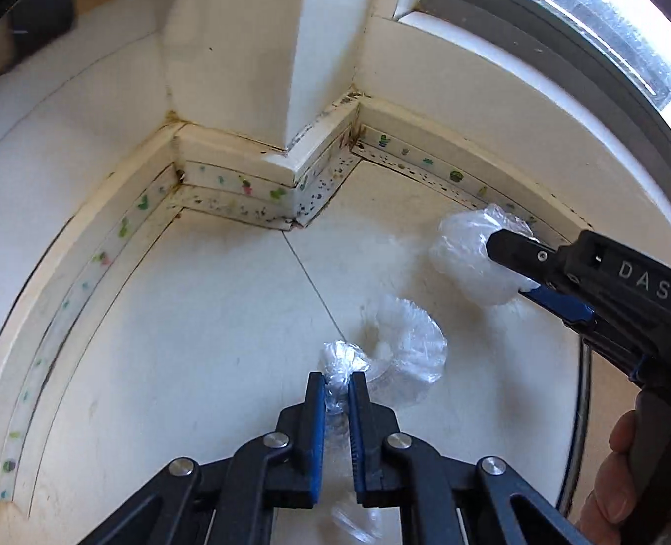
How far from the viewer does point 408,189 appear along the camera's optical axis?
219mm

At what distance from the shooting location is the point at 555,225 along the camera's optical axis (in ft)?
0.703

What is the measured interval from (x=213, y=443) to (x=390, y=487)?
0.092m

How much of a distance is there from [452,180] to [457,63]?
0.319ft

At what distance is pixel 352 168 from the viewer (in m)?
0.217

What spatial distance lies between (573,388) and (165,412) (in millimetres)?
264

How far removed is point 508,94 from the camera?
163mm

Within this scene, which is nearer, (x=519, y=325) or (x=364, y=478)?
(x=364, y=478)

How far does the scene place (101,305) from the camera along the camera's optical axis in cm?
13.3

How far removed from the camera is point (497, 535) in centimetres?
3.8

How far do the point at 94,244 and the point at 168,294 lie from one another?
0.175 ft

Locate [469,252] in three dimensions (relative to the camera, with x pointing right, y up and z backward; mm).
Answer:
(71, 12, -153)

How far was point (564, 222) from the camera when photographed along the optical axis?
0.681 feet

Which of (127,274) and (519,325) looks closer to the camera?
(127,274)

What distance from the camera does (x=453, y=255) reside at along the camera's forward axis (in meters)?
0.159

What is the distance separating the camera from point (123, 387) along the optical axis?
0.117 m

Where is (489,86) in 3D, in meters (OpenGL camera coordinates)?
(0.106, 0.132, -0.165)

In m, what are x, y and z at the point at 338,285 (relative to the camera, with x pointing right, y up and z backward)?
(0.002, -0.007, -0.168)

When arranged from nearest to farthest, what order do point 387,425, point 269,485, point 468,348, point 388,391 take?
point 269,485 < point 387,425 < point 388,391 < point 468,348

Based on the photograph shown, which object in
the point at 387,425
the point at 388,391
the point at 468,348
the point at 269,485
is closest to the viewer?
the point at 269,485

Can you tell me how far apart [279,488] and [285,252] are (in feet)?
0.425

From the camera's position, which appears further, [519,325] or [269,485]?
[519,325]

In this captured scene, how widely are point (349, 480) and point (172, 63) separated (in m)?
0.234
